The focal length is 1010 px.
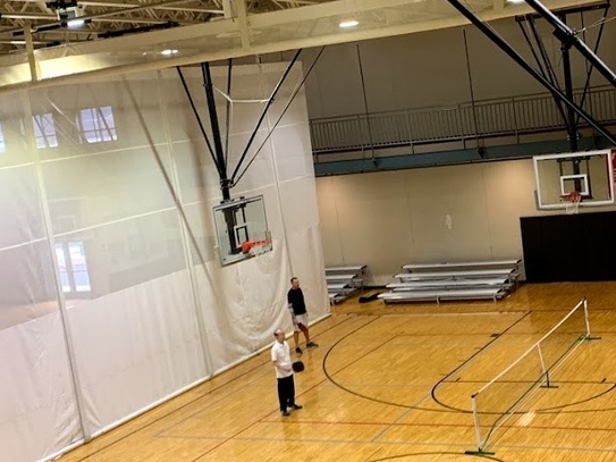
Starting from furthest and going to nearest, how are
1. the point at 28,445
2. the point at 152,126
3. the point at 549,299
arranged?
the point at 549,299
the point at 152,126
the point at 28,445

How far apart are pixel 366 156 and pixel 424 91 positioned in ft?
8.53

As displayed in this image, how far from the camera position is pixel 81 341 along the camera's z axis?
18.8 metres

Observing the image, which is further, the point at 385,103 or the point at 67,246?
the point at 385,103

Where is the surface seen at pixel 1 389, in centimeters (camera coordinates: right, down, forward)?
(-493, 260, 1721)

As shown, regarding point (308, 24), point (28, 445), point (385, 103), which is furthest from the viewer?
point (385, 103)

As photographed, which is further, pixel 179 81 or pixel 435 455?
pixel 179 81

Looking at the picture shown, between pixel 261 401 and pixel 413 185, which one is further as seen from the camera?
pixel 413 185

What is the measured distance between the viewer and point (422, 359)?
68.0 feet

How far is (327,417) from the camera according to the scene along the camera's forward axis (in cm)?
1756

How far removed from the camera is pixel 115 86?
2010 cm

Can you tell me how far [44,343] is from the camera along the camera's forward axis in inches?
710

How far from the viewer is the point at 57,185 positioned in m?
18.6

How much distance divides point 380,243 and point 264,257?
280 inches

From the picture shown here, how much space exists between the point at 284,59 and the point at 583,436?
55.5 ft

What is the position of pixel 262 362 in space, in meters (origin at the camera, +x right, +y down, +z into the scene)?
(-0.98, 2.92, 22.58)

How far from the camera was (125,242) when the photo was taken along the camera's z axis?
65.4ft

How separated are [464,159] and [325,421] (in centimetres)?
1138

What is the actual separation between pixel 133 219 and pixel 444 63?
11.9 metres

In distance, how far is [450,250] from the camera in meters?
28.8

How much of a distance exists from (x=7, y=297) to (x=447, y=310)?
38.8ft

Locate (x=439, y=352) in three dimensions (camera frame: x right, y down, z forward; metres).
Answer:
(2.78, 2.57, 21.14)

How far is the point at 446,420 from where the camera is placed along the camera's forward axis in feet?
53.3
